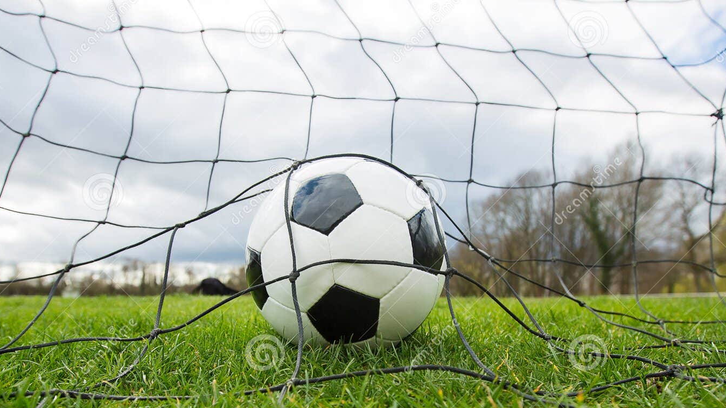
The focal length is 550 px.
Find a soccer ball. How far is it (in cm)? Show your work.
Location: (347, 232)
Opposite edges: (246, 246), (443, 260)
Apparent size = √((443 - 246)² + (260 - 246)²) = 197 px
Physical size ≈ 22.0 cm
Distance from the camera = focal length × physical size / apparent size = 550 × 22.0 / 197 = 61.4 cm
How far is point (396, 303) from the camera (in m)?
0.611
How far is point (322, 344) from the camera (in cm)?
64.0
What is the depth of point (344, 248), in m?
0.587
